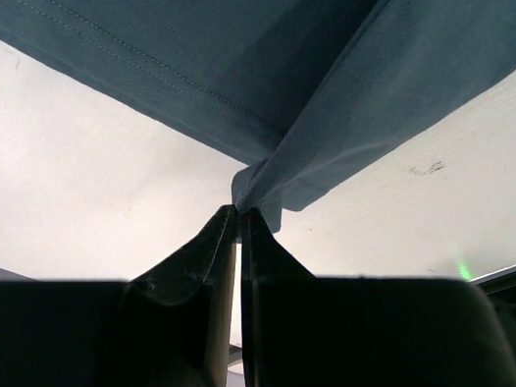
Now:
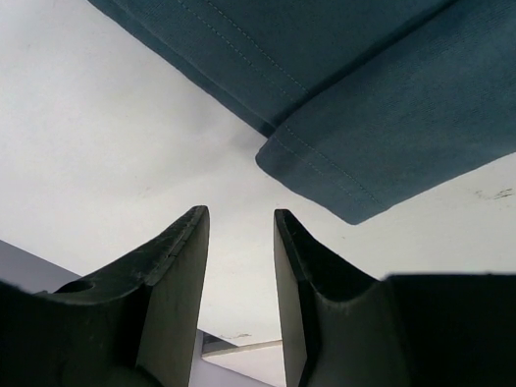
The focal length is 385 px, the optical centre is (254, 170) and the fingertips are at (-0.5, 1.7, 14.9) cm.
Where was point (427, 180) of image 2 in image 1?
[355, 165]
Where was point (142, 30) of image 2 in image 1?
[89, 79]
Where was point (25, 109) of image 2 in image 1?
[13, 156]
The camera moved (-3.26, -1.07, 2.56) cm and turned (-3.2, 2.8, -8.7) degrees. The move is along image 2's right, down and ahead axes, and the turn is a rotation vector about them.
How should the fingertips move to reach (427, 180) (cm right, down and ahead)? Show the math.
Same point in image 1: (355, 165)
Lens distortion: small
Corrected for the turn = (355, 165) rotated by (3.2, -2.8, 8.7) degrees = (337, 157)
Shift in x = 337 - 427 = -90 px
Pixels from centre = 337 - 254 = 83 px
Depth = (focal length · move right - pixels from centre · move ahead) / shift = (385 · (-3.26) - 83 · 2.56) / (-90) = (-1255.1 - 212.48) / (-90) = -1467.58 / (-90) = 16.3 cm
Right of the camera = (x - centre x) · depth / focal length = (427 - 254) · 16.3 / 385 = 7.3 cm
Down from the camera = (y - centre y) · depth / focal length = (180 - 170) · 16.3 / 385 = 0.4 cm
Offset = (right, down, depth) - fingertips = (7.3, 0.4, 16.3) - (-0.5, 1.7, 14.9) = (7.8, -1.3, 1.4) cm
If I closed now, would that point be between the fingertips? no
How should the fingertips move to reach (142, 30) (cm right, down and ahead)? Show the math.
Same point in image 1: (89, 79)
Lens distortion: small
Corrected for the turn = (89, 79) rotated by (3.2, -2.8, 8.7) degrees = (81, 27)
Shift in x = 81 - 142 = -61 px
Pixels from centre = 81 - 254 = -173 px
Depth = (focal length · move right - pixels from centre · move ahead) / shift = (385 · (-3.26) - (-173) · 2.56) / (-61) = (-1255.1 - (-442.88)) / (-61) = -812.22 / (-61) = 13.3 cm
Right of the camera = (x - centre x) · depth / focal length = (142 - 254) · 13.3 / 385 = -3.9 cm
Down from the camera = (y - centre y) · depth / focal length = (30 - 170) · 13.3 / 385 = -4.8 cm
Offset = (right, down, depth) - fingertips = (-3.9, -4.8, 13.3) - (-0.5, 1.7, 14.9) = (-3.4, -6.5, -1.6) cm
If I closed now, would that point be between the fingertips? no
